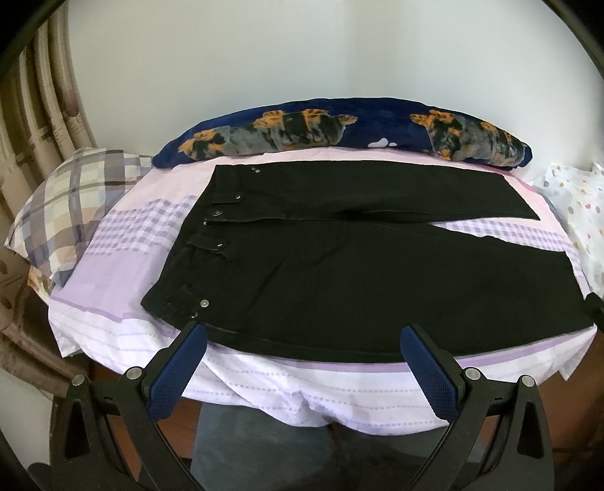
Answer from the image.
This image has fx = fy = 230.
**Question:** Compared with the bed sheet at pixel (124, 235), is pixel (374, 116) farther from the camera?
**Answer:** yes

**Question:** Work out how far the bed sheet at pixel (124, 235) is from pixel (170, 397). In mm, please. Tell me briefly.
**Answer:** I'd say 434 millimeters.

**Question:** quick q: pixel (170, 397) under 30 millimeters from the cam?
**Answer:** no

**Question:** How far back from the lens is pixel (402, 285), in mm? Tell me briefly.
**Answer:** I'd estimate 264 millimeters.

**Question:** Estimate the distance from the camera to pixel (239, 65). In mm, please. Tell me briefly.
**Answer:** Roughly 470 millimeters from the viewpoint.

